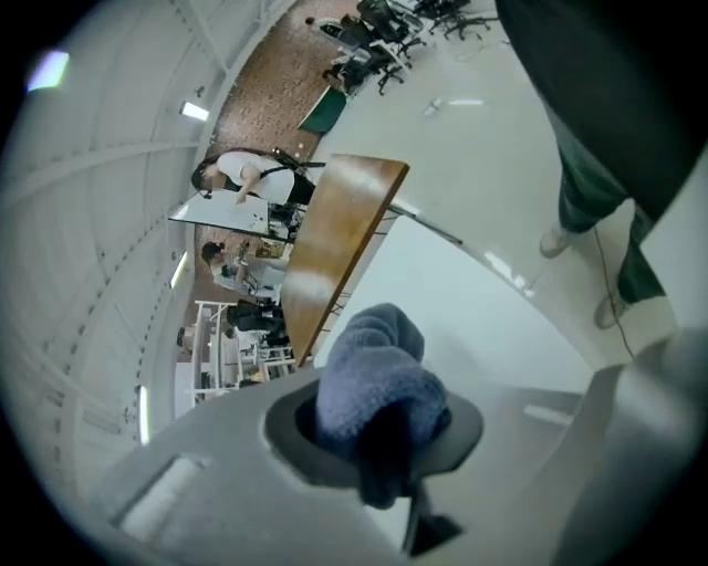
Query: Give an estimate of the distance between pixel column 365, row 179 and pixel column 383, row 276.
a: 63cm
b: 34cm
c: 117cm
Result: b: 34cm
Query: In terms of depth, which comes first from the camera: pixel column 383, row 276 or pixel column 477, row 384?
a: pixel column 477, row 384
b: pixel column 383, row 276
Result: a: pixel column 477, row 384
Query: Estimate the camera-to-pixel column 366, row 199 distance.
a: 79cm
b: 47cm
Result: b: 47cm
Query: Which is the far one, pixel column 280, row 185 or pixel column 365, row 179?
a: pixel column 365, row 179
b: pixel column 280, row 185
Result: b: pixel column 280, row 185
